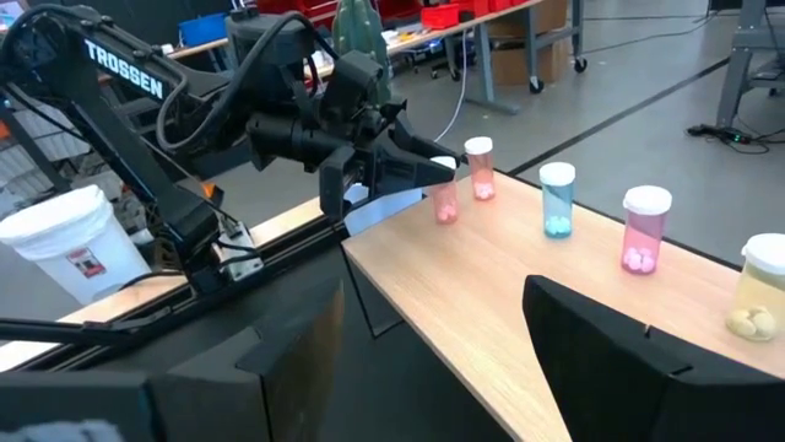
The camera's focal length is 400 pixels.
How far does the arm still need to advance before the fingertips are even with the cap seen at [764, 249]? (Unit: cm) 9.6
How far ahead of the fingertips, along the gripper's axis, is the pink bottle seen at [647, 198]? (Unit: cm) 15.4
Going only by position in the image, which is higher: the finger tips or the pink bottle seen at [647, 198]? the pink bottle seen at [647, 198]
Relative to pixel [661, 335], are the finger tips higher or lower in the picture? higher
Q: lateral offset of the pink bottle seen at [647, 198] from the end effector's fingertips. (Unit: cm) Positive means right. +15.7
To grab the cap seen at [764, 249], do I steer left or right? right
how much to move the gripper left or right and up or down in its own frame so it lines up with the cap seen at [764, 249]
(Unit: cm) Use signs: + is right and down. [+18.8, +3.1]
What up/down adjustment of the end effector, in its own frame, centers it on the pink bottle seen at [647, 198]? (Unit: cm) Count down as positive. +2.0
